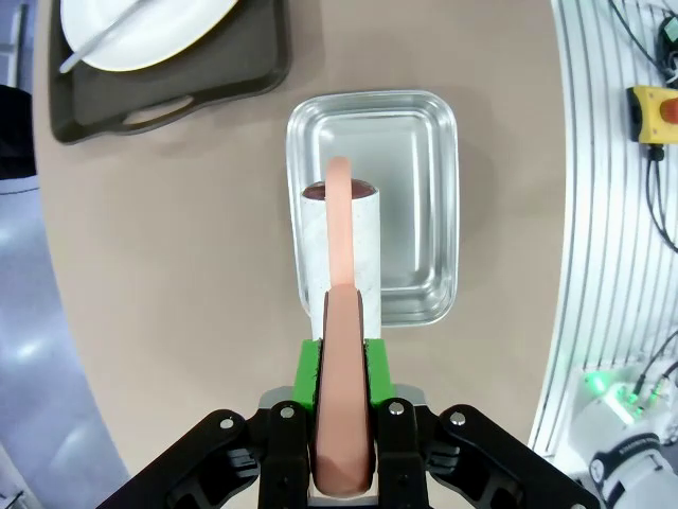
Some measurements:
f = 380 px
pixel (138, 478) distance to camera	7.5 cm
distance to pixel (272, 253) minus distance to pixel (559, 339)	-14.3 cm
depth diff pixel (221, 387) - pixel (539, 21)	14.4 cm
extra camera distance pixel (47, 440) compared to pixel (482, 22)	150.1 cm
